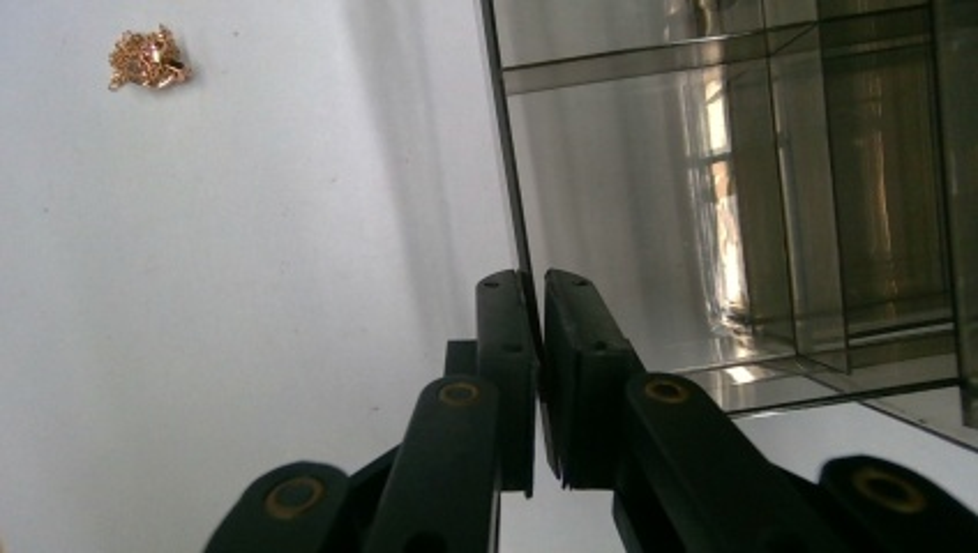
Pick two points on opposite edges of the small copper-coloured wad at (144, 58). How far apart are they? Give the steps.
Actual span: about 2.0 cm
Opposite edges: (110, 60), (179, 56)
Apparent span = sqrt((179 - 110)^2 + (60 - 56)^2) = 69 px
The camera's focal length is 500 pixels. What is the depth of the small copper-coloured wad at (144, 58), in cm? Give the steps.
Distance from the camera = focal length * actual span / apparent span = 500 * 2.0 / 69 = 14.5 cm
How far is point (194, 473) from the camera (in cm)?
15.7
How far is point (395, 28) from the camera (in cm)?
14.8
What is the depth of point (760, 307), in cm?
16.1
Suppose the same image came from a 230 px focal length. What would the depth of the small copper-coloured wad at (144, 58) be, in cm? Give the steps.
Distance from the camera = focal length * actual span / apparent span = 230 * 2.0 / 69 = 6.7 cm
